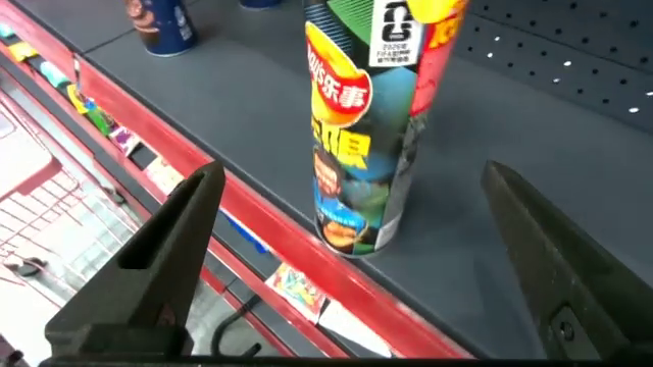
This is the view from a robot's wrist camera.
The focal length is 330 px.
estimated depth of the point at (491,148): 32.1 centimetres
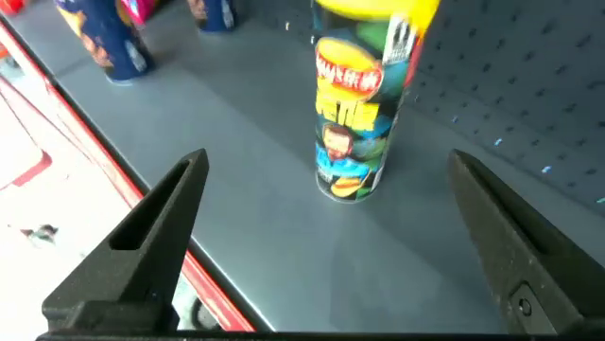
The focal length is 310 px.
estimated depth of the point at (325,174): 28.7 centimetres
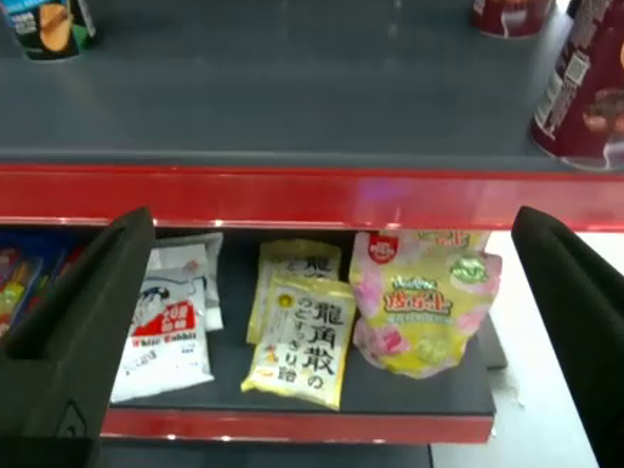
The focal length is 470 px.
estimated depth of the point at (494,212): 31.1 centimetres
